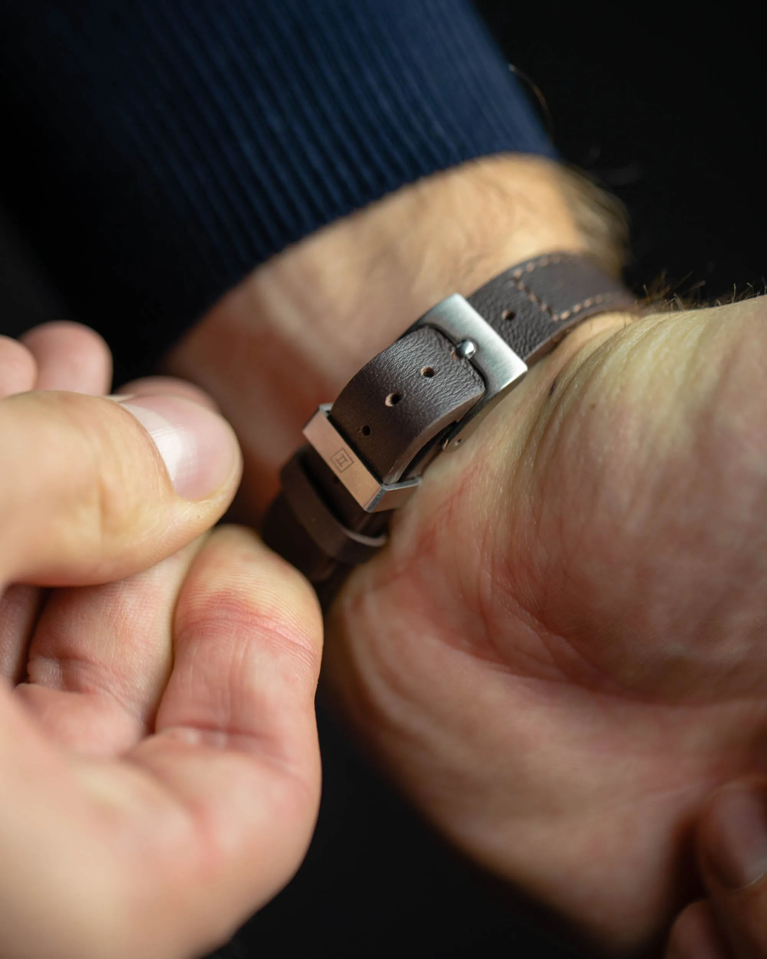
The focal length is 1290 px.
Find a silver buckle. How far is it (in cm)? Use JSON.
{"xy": [480, 357], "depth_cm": 21.5}
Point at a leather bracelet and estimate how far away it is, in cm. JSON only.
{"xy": [421, 409], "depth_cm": 20.8}
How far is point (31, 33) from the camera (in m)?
0.242
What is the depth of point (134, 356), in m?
0.264
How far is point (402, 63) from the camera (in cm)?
24.7
